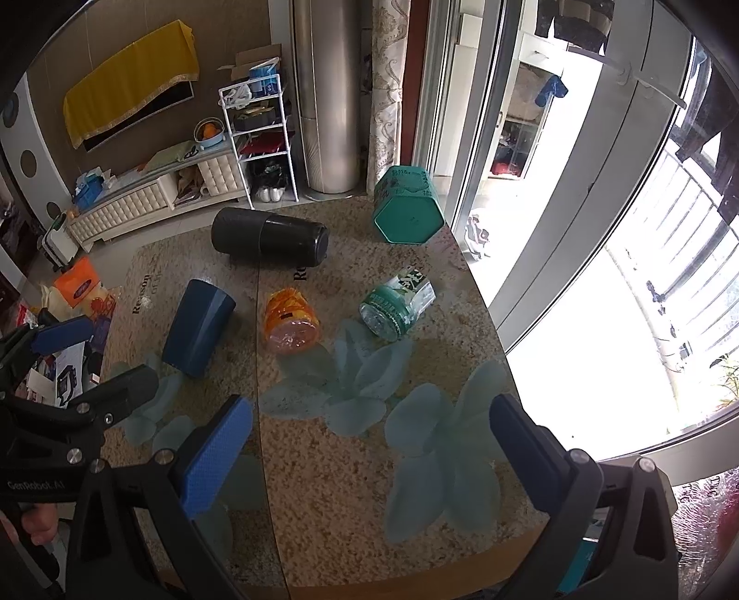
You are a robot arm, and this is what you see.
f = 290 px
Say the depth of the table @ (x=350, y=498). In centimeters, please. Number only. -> 26.3
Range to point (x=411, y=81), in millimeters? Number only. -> 1063
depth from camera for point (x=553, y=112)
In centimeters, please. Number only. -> 107.3
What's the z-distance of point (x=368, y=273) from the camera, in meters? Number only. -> 0.417
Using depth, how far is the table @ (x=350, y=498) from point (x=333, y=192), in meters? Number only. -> 1.697
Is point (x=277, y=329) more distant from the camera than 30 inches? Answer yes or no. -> No
